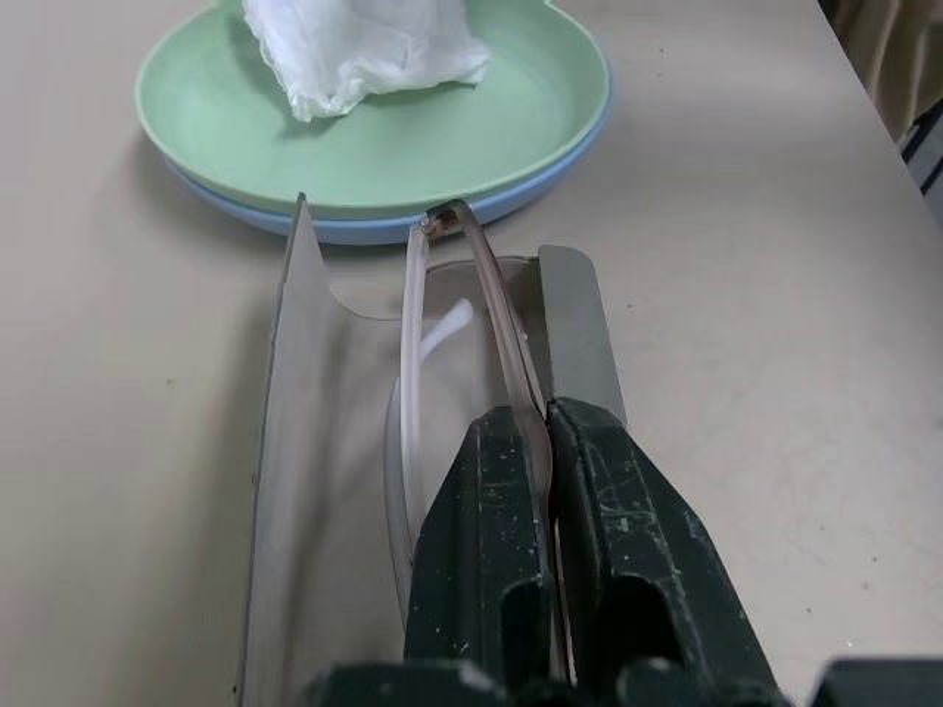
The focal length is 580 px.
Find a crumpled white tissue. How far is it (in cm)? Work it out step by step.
Position in the image: (361, 50)
Edges: (264, 61), (488, 61)
Span in the image = 488 − 264 = 224 px
True span ≈ 9.6 cm
Depth = focal length × true span ÷ span in the image = 580 × 9.6 ÷ 224 = 24.9 cm
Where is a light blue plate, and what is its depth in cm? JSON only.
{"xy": [370, 224], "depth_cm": 18.6}
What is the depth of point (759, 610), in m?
0.136
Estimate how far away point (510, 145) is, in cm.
23.8
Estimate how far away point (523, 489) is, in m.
0.072
